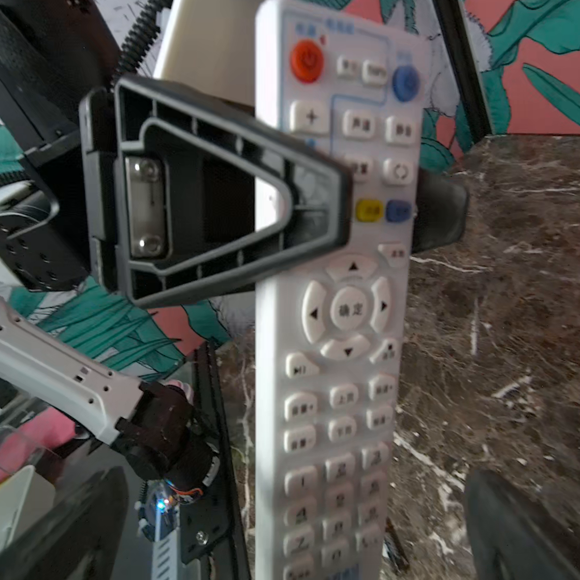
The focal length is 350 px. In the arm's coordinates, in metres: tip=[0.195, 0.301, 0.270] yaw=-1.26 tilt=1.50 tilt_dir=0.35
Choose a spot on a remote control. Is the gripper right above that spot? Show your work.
Remote control: at (336, 344)
Spot straight below the gripper: (288, 489)
Error right in the picture ≈ 0.027 m
Error up in the picture ≈ 0.019 m
Picture right, in the arm's axes = (cos(yaw), sin(yaw)) = (cos(-1.26), sin(-1.26)) = (0.306, -0.952)
Picture up, in the arm's axes = (-sin(yaw), cos(yaw)) = (0.952, 0.306)
Move = error right · picture right + error up · picture up = 0.027 · (0.306, -0.952) + 0.019 · (0.952, 0.306) = (0.026, -0.020) m
Target = tip + move = (0.195, 0.301) + (0.026, -0.020) = (0.221, 0.281) m
Length of the move = √(0.026² + (-0.020)²) = 0.033 m
Lined up (within 0.02 m)? 0.033 ≥ 0.02, so no
